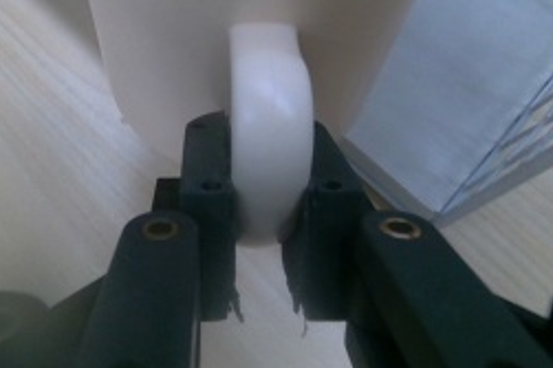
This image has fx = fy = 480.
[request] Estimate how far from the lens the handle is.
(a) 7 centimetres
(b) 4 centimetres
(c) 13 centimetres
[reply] a
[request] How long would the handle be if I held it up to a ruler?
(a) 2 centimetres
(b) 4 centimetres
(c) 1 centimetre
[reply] b
